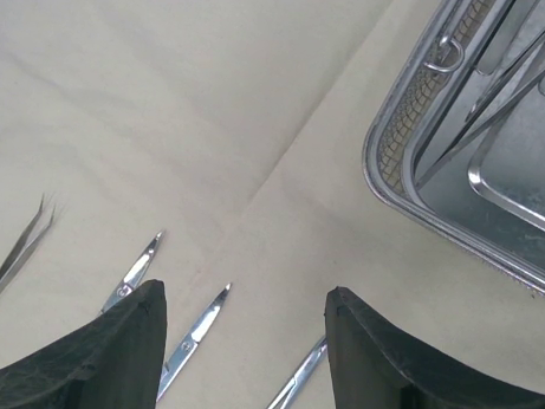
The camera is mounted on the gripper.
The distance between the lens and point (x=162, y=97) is 33.3 centimeters.
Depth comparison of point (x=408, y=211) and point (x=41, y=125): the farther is point (x=41, y=125).
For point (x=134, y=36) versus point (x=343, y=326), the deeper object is point (x=134, y=36).
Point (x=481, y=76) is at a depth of 29.3 centimeters.
